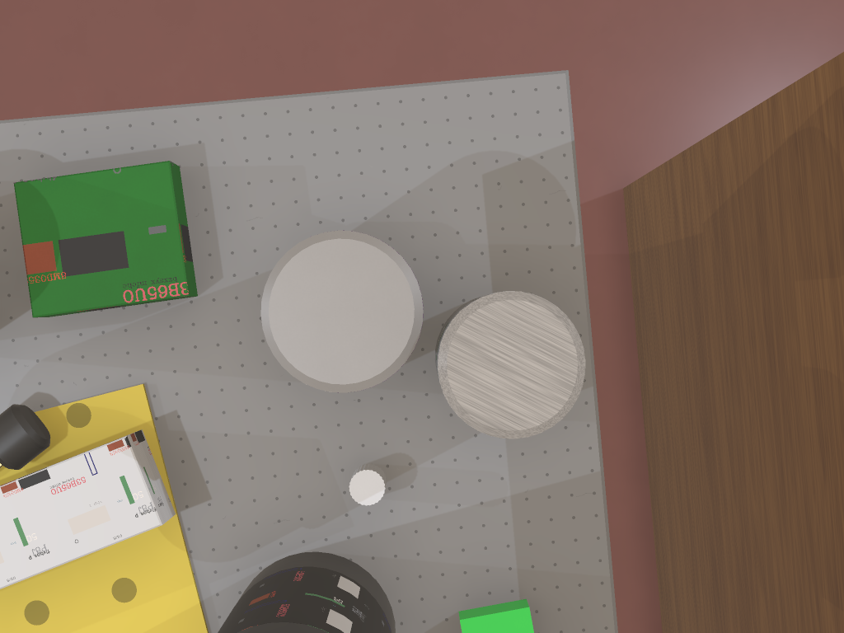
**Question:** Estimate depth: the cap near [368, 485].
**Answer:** 65.6 centimeters

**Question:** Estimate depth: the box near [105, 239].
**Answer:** 65.3 centimeters

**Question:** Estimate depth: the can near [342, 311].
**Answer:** 57.1 centimeters

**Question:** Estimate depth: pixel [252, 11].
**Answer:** 158.9 centimeters

